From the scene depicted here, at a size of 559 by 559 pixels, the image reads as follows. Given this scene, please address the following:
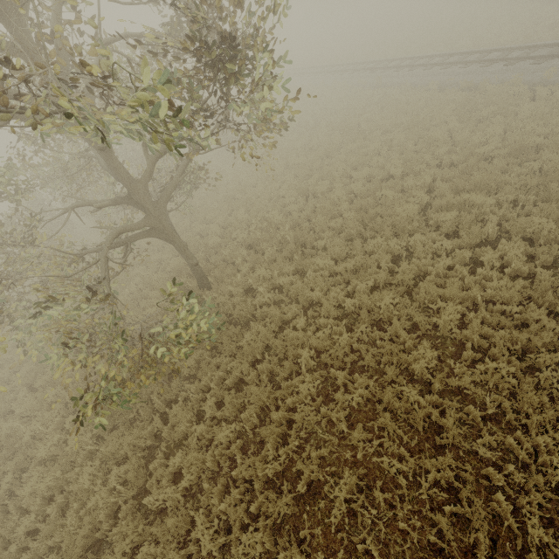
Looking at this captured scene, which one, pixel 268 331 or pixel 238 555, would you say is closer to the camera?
pixel 238 555

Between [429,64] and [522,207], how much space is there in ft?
49.6

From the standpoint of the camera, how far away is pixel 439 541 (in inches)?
169

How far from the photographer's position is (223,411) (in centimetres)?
680

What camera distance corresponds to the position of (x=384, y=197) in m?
10.4

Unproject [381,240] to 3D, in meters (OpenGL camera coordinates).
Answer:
(3.20, 1.22, -8.79)

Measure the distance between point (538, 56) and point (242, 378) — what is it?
65.8 ft

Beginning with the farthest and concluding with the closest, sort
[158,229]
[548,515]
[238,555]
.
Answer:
[158,229]
[238,555]
[548,515]

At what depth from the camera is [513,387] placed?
5516 mm

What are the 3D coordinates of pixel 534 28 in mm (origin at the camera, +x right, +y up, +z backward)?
(16041, 15821, -17609)

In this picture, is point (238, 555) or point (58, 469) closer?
point (238, 555)

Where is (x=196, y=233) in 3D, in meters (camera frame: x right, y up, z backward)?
(-3.99, 2.19, -13.38)

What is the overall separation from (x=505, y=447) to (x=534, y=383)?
125cm

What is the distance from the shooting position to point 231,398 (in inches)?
277

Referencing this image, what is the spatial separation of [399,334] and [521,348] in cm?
228

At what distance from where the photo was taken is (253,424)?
6.54m

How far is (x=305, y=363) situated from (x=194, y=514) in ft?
12.4

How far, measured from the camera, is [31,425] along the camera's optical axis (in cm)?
816

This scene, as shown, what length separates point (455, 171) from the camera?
1062cm

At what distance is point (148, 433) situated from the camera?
7070 mm

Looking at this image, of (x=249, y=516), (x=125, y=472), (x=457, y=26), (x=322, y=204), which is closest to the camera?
(x=249, y=516)

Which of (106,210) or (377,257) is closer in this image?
(377,257)
